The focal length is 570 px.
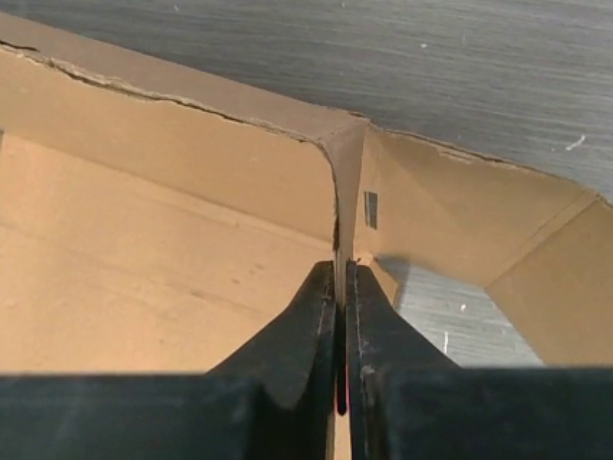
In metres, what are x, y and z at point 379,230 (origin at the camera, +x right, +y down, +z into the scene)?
(0.042, 0.000, 0.322)

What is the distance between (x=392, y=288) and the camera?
33.0 cm

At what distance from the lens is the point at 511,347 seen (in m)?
0.317

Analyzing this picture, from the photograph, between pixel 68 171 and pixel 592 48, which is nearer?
pixel 592 48

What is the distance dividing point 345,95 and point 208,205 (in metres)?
0.107

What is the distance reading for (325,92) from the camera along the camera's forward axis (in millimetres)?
331

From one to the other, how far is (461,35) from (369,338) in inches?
10.44

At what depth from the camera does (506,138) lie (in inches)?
12.18

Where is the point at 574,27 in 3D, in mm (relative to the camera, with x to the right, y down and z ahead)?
(149, -112, 296)

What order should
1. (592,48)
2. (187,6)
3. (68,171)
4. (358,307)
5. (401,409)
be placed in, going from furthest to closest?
(68,171) > (187,6) > (592,48) > (358,307) > (401,409)

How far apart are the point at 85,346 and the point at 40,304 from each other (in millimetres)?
41

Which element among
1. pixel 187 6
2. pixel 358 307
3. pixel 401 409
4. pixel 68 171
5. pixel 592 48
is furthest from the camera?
pixel 68 171

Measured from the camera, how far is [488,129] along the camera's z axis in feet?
1.020

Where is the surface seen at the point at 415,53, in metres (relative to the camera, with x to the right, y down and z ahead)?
(0.063, -0.102, 0.317)

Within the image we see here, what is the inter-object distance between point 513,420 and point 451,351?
309mm

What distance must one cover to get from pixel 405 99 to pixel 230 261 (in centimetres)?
14.3

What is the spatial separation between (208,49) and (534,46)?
19.2cm

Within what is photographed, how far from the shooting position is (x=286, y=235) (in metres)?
0.340

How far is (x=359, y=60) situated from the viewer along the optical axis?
325 millimetres

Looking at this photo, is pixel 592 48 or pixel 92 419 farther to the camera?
pixel 592 48

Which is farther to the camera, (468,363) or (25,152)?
(25,152)

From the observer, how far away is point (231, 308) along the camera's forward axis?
35.1 centimetres

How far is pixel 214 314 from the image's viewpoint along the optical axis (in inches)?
13.94
